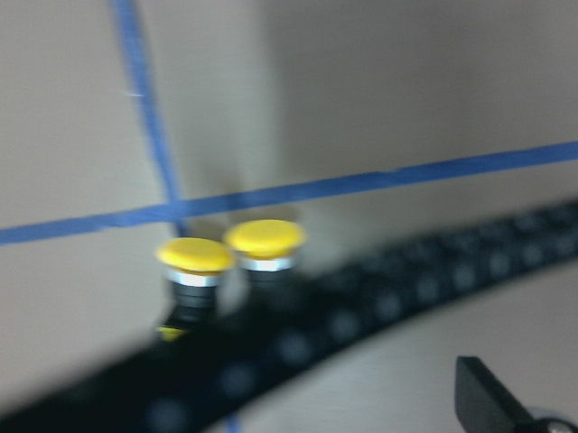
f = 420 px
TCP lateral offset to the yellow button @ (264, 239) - 2.8 centimetres to the left
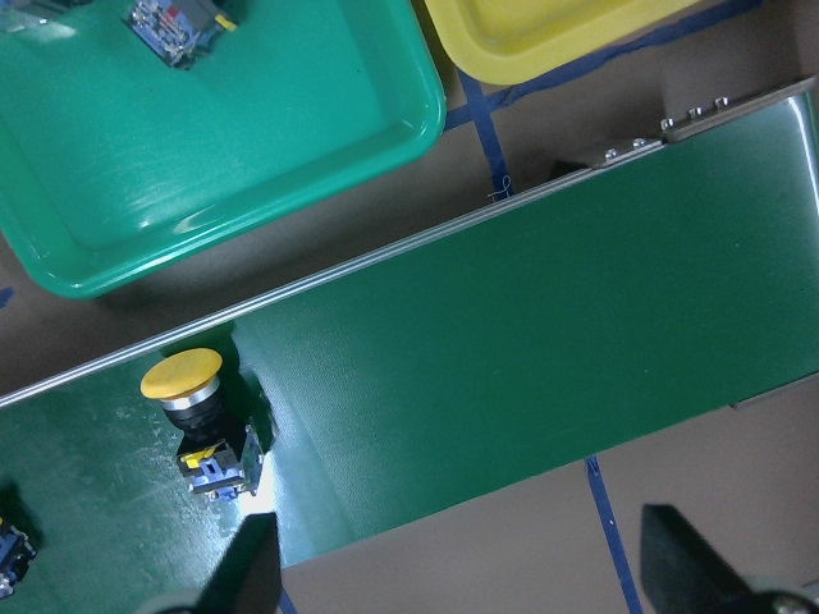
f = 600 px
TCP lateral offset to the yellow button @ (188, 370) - 12.1 centimetres to the left
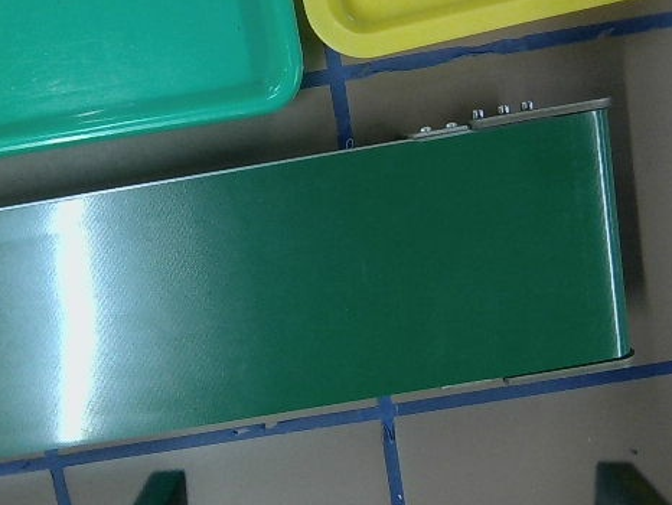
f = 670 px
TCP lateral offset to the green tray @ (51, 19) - 19.7 centimetres to the left
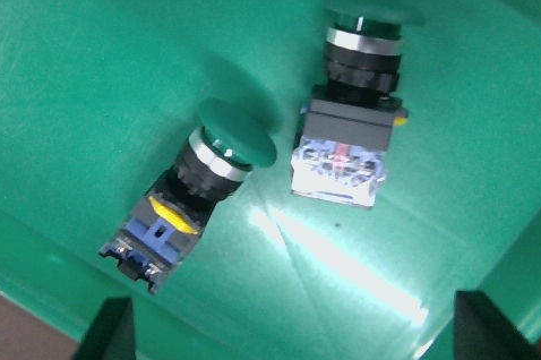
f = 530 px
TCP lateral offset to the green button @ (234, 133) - 1.8 centimetres to the left
